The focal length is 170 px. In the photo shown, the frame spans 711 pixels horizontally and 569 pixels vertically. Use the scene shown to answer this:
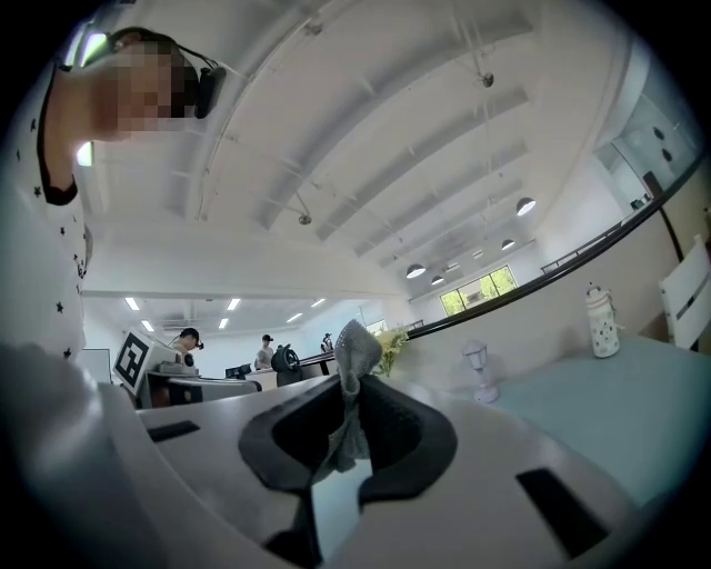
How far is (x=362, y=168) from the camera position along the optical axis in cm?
252.9

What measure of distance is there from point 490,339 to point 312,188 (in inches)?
119.39

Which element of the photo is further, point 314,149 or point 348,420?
point 314,149

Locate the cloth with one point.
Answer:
(353, 373)

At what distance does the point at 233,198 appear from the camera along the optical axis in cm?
208.9

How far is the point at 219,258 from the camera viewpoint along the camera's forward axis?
230.9cm

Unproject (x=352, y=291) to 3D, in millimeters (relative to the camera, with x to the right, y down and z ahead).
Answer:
(-74, 61, 4321)

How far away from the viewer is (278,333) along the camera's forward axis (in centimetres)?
531.6

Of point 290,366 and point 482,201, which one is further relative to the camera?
point 482,201

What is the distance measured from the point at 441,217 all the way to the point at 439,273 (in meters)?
2.23

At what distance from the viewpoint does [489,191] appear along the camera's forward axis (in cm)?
343.0

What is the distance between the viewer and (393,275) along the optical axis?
19.219ft

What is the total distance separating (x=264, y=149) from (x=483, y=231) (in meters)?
6.33

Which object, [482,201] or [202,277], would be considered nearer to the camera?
[202,277]

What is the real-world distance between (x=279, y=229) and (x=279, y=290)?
4.031ft

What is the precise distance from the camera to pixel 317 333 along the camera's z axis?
5942mm

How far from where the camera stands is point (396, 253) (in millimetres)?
5198

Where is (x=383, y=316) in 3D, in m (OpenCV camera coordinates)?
(0.855, 0.812, 4.992)
